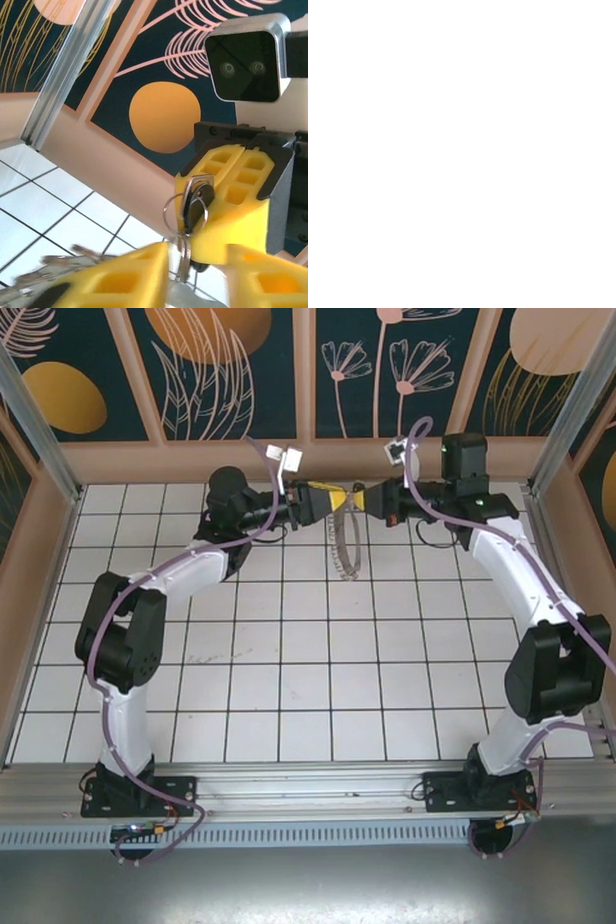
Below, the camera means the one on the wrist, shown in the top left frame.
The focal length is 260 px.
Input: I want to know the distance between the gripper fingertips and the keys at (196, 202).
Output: 1.0 inches
